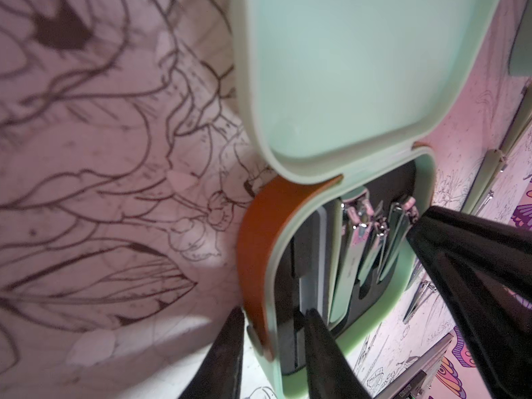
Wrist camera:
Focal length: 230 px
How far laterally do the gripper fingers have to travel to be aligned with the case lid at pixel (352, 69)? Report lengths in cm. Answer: right by 2.0
